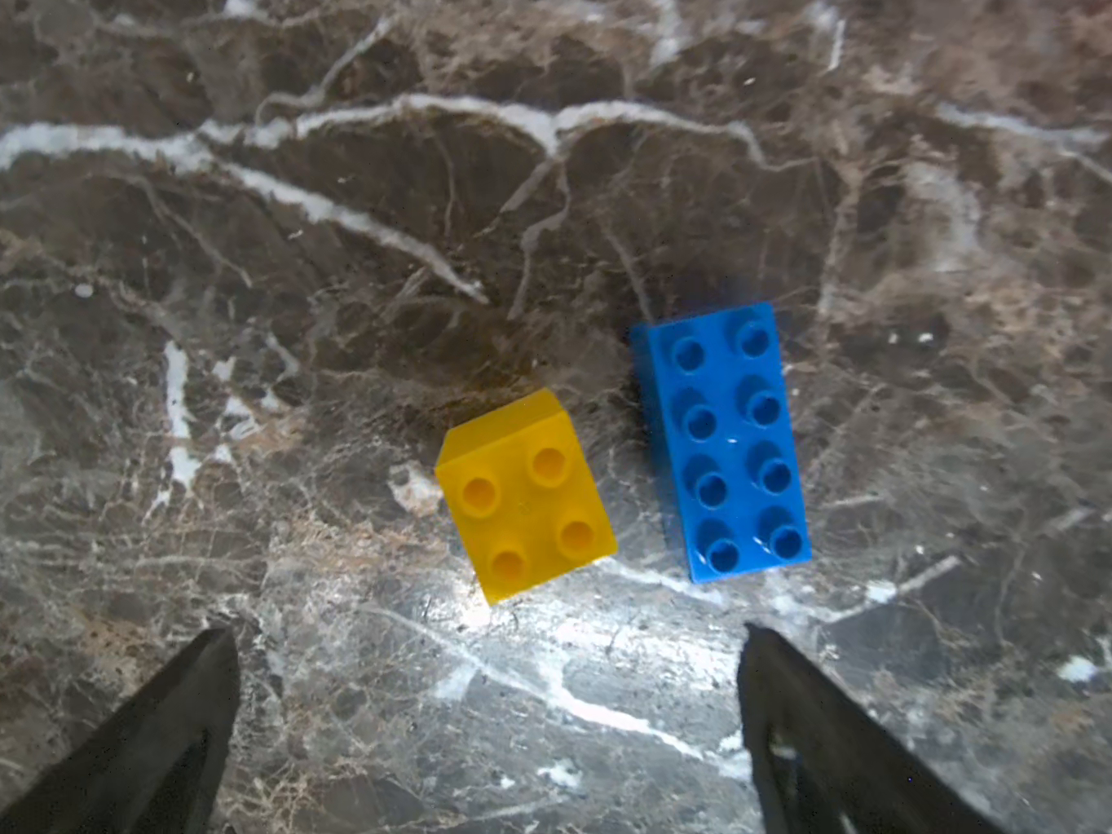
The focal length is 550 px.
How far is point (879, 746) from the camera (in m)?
0.07
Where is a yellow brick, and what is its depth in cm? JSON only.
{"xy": [525, 506], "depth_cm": 12.1}
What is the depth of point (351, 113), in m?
0.15
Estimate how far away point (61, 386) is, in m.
0.16
